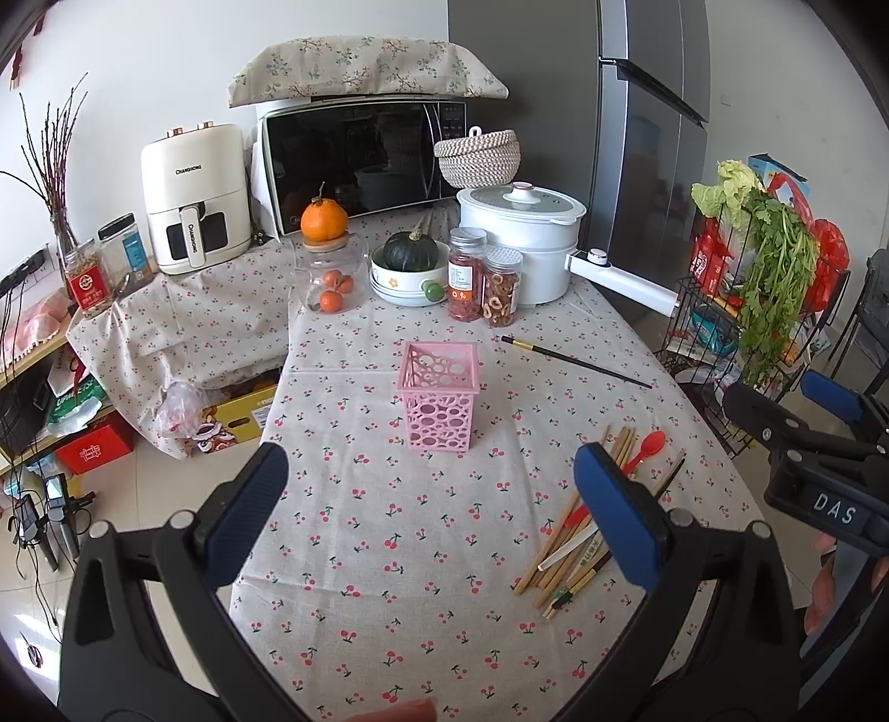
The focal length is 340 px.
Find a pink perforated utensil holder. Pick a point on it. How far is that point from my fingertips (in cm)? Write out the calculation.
Where the fingertips would meet: pixel (428, 438), depth ≈ 13.1 cm
Pink perforated utensil holder: pixel (439, 374), depth ≈ 38.4 cm
Ahead = object depth − fingertip depth = 38.4 − 13.1 = 25.3 cm
Right of the fingertips ≈ 1.2 cm
Down from the fingertips ≈ -0.7 cm
Total distance = √(ahead² + right² + down²) = √(25.3² + 1.2² + (-0.7)²) = 25.3 cm
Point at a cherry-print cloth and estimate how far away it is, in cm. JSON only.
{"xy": [371, 595], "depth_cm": 24.0}
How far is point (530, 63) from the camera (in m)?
0.604
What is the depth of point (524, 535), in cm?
28.5
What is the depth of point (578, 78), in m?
0.531
